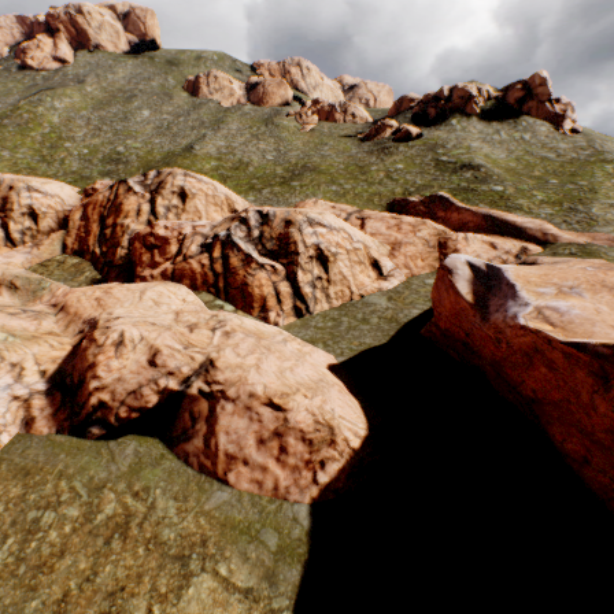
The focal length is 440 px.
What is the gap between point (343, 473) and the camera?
1653cm

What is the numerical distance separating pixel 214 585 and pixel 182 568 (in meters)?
1.27

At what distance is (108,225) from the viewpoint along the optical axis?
37767mm

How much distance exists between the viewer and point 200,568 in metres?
14.1

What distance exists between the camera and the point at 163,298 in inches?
1043

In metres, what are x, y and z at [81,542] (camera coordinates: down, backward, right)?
(8.09, -14.89, -7.82)

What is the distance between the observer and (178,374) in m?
19.1

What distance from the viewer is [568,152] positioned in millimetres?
58364

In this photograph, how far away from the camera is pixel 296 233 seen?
98.3 ft

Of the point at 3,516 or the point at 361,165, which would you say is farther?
the point at 361,165

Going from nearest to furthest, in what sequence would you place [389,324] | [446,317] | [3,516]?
[3,516], [446,317], [389,324]

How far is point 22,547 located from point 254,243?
69.4ft

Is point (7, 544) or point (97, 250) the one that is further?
point (97, 250)

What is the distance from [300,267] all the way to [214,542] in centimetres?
1786

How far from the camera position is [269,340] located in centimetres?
2243

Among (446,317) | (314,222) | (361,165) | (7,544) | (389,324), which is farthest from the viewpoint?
(361,165)

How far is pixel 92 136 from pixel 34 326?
6200cm

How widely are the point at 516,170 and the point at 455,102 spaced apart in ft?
73.1

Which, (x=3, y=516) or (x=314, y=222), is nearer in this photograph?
(x=3, y=516)

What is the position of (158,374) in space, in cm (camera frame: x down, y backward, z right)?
(297, -1906, -661)

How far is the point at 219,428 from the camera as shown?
59.0 feet

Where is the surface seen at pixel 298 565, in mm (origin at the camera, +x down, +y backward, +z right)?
(8172, -14104, -332)

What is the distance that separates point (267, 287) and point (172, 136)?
5810 centimetres
